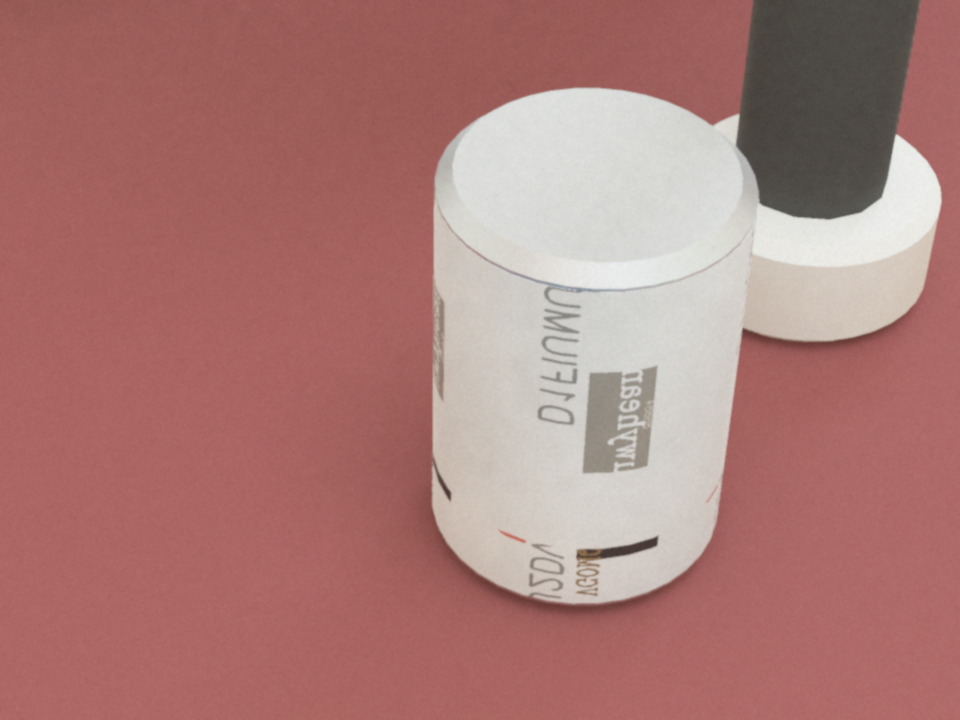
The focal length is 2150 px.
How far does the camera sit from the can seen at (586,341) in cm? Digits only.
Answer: 47.3
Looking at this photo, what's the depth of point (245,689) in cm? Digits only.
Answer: 51.4
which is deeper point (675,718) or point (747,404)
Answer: point (747,404)
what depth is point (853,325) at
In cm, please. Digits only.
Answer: 60.6
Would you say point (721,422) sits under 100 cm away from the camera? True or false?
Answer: true
